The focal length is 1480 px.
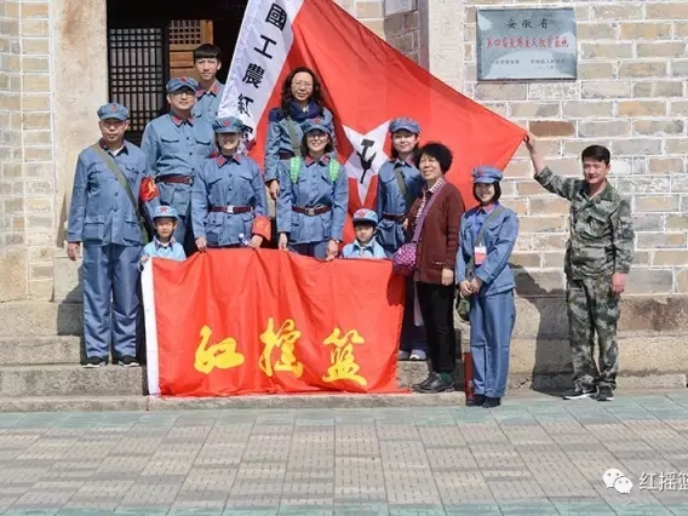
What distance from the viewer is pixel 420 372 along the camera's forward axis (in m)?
10.5

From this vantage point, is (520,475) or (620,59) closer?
(520,475)

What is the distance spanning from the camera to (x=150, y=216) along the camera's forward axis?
10608 millimetres

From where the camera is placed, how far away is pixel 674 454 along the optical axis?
848 cm

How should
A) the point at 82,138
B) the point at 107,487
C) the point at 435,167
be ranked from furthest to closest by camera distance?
the point at 82,138
the point at 435,167
the point at 107,487

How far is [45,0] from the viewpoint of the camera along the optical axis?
40.2 ft

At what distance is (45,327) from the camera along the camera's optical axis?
37.2 feet

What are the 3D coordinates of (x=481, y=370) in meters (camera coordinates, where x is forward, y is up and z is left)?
(10.12, -0.77, -0.94)

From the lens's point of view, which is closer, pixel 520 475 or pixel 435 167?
pixel 520 475

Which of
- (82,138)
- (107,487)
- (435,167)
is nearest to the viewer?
(107,487)

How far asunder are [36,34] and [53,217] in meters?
1.53

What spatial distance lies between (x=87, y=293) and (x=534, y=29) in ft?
13.3

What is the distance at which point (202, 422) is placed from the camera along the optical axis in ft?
31.7

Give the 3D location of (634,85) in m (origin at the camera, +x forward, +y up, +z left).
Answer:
(11.69, 1.37, -2.30)

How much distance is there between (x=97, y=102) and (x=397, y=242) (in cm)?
312

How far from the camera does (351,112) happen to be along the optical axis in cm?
1113

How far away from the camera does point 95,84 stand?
485 inches

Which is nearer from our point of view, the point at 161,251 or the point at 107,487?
the point at 107,487

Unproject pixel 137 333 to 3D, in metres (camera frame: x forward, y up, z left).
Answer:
(10.71, -0.55, 1.50)

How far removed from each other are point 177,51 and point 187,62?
0.17m

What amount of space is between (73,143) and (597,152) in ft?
14.7

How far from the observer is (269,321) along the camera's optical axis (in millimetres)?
10442

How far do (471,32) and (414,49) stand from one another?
63 centimetres
